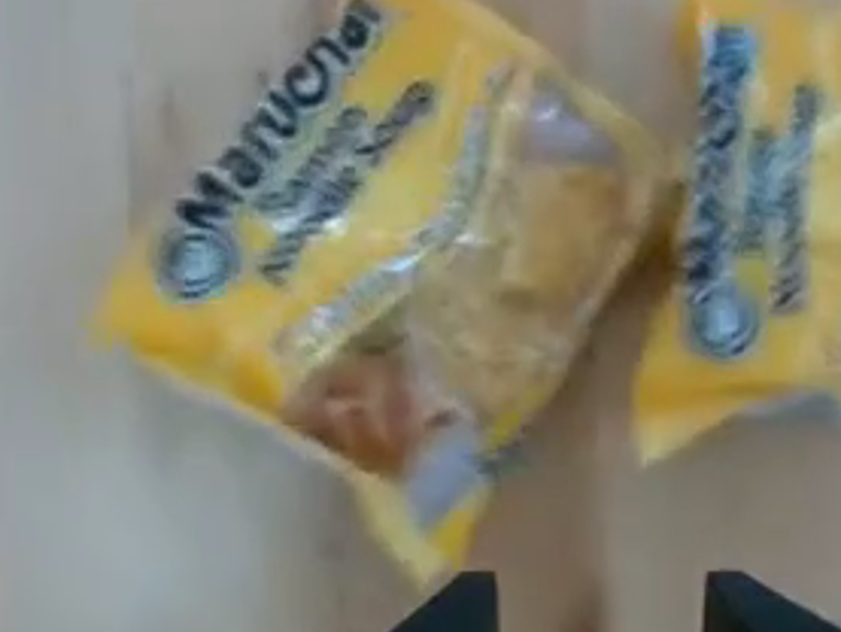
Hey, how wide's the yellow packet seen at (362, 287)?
Something like 0.104 meters.
